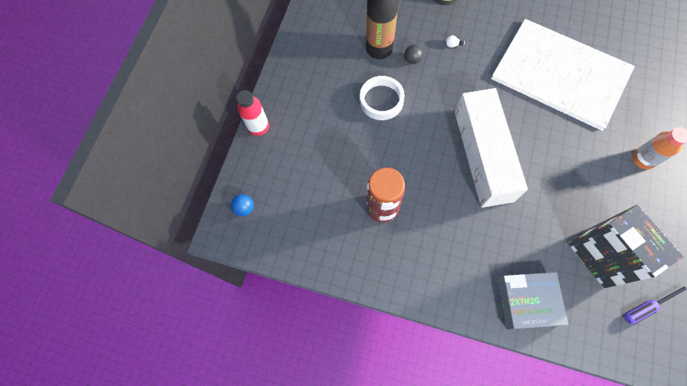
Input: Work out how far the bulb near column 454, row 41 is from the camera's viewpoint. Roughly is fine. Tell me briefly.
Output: About 954 mm.
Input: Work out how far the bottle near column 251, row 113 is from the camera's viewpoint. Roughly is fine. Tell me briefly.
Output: About 842 mm.
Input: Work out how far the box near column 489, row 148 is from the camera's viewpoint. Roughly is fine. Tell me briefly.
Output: About 812 mm.
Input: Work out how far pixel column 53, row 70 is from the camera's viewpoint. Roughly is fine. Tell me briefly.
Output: About 1742 mm.
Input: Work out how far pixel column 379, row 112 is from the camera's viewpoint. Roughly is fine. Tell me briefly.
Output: About 902 mm.
